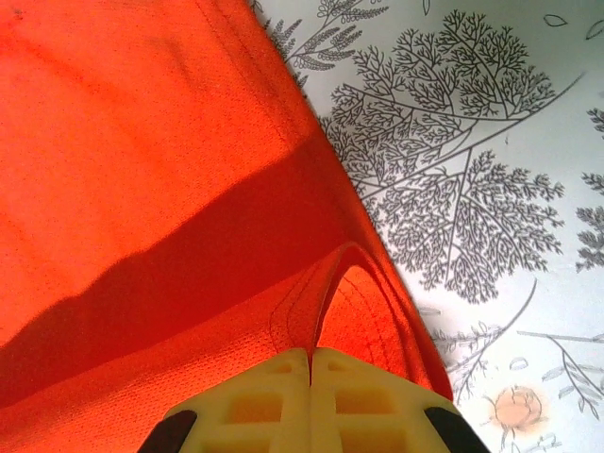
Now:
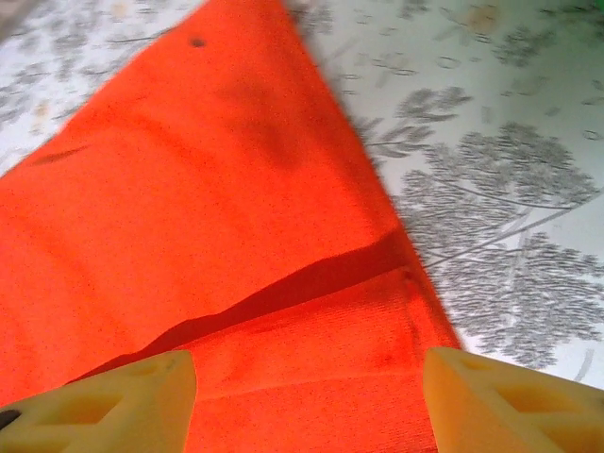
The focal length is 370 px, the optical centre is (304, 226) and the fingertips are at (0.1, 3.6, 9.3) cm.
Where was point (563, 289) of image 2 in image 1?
[511, 215]
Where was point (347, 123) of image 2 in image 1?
[263, 30]
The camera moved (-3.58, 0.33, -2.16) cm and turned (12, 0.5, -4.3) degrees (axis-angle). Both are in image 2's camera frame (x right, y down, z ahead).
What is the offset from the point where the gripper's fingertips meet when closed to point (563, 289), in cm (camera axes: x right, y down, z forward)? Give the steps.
Match in image 1: (511, 215)
Lens distortion: small
Without the rotation = (511, 215) rotated by (-12, -0.5, 4.3) degrees = (508, 309)
Shift in x = 508 - 563 = -55 px
Pixels from centre = 508 - 304 = 204 px
Depth = (focal length * move right - pixels from centre * move ahead) / shift = (370 * (-3.58) - 204 * (-2.16)) / (-55) = (-1324.6 - (-440.64)) / (-55) = -883.96 / (-55) = 16.1 cm
Right of the camera ≈ 11.5 cm
Down from the camera ≈ 2.8 cm
Offset = (right, down, depth) - fingertips = (11.5, 2.8, 16.1) - (0.1, 3.6, 9.3) = (11.4, -0.8, 6.8) cm
Between the fingers? no
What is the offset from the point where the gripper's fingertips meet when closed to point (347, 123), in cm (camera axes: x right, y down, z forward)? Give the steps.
Match in image 1: (263, 30)
Lens distortion: small
Without the rotation = (263, 30) rotated by (-12, -0.5, 4.3) degrees = (274, 118)
Shift in x = 274 - 347 = -73 px
Pixels from centre = 274 - 304 = -30 px
Depth = (focal length * move right - pixels from centre * move ahead) / shift = (370 * (-3.58) - (-30) * (-2.16)) / (-73) = (-1324.6 - 64.8) / (-73) = -1389.4 / (-73) = 19.0 cm
Right of the camera = (x - centre x) * depth / focal length = (347 - 304) * 19.0 / 370 = 2.2 cm
Down from the camera = (y - centre y) * depth / focal length = (123 - 226) * 19.0 / 370 = -5.3 cm
Offset = (right, down, depth) - fingertips = (2.2, -5.3, 19.0) - (0.1, 3.6, 9.3) = (2.1, -8.9, 9.7) cm
Between the fingers? no
